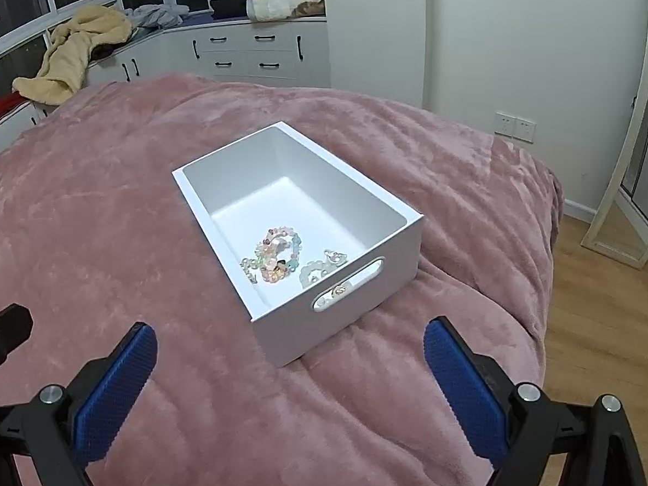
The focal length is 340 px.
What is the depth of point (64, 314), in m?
0.41
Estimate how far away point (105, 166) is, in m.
0.65
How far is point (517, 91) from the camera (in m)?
0.97
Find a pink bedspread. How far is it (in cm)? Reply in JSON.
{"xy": [339, 461], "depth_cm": 22.2}
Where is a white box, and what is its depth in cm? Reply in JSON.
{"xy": [269, 179], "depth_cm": 54.5}
